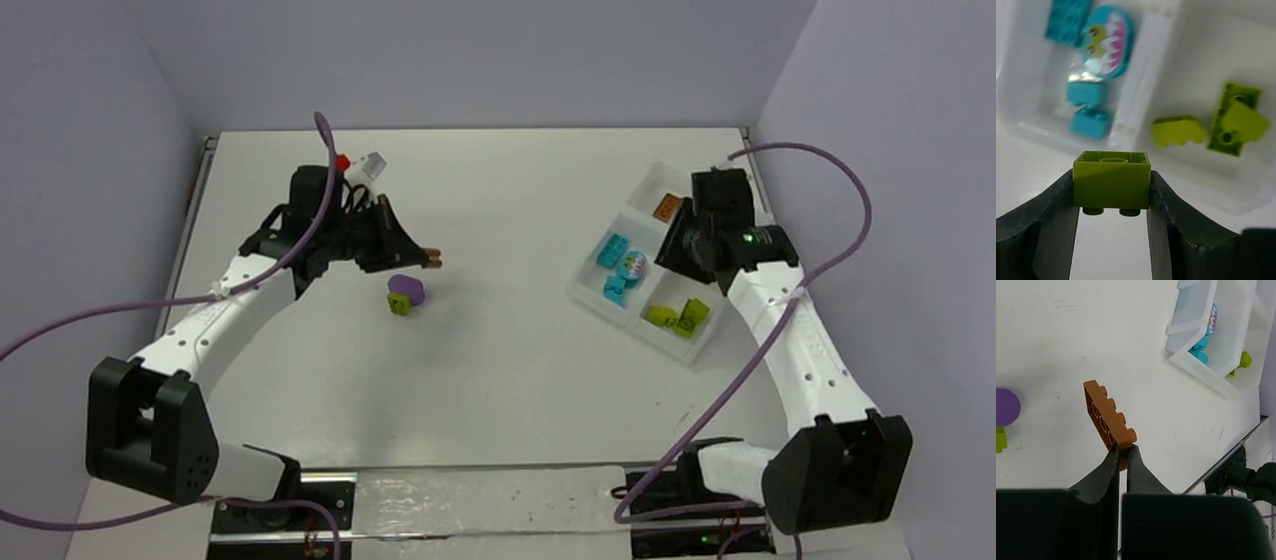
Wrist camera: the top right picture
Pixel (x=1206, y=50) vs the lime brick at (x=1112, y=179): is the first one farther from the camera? Yes
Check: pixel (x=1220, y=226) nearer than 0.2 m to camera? Yes
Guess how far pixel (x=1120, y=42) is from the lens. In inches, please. ~10.0 in
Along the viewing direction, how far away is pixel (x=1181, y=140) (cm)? ~26.9 cm
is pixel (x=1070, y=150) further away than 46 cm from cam No
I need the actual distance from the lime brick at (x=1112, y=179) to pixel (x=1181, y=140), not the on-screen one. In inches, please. ~6.2 in
